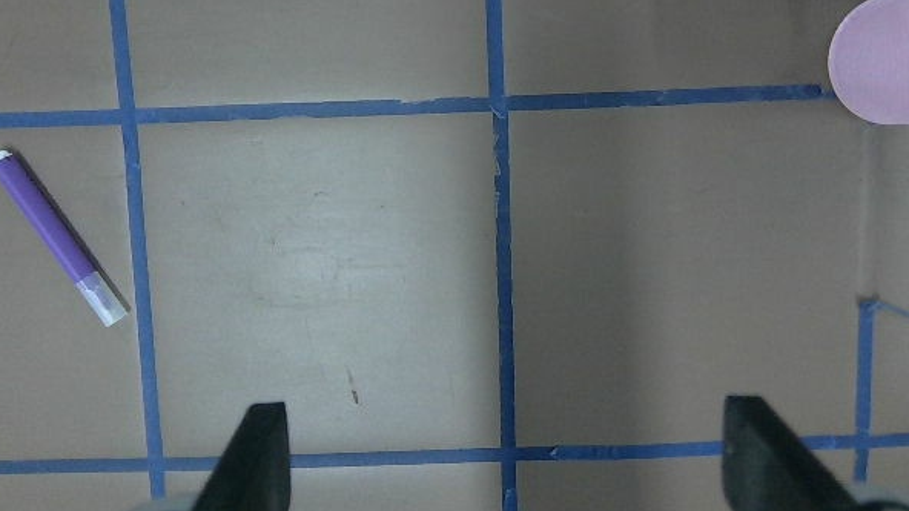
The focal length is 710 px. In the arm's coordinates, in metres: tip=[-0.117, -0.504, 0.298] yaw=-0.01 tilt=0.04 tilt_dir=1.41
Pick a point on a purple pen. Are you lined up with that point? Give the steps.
Purple pen: pixel (3, 163)
Where the gripper would land: (466, 213)
Offset right in the picture ≈ -0.298 m
Offset up in the picture ≈ 0.040 m
Picture right, in the arm's axes = (cos(yaw), sin(yaw)) = (cos(-0.01), sin(-0.01)) = (1.000, -0.010)
Picture up, in the arm's axes = (-sin(yaw), cos(yaw)) = (0.010, 1.000)
Move = offset right * picture right + offset up * picture up = -0.298 * (1.000, -0.010) + 0.040 * (0.010, 1.000) = (-0.298, 0.043) m
New position = tip + move = (-0.117, -0.504) + (-0.298, 0.043) = (-0.415, -0.461) m
Distance to move = sqrt((-0.298)^2 + 0.043^2) = 0.301 m
Lined up (within 0.02 m)? 0.301 >= 0.02, so no
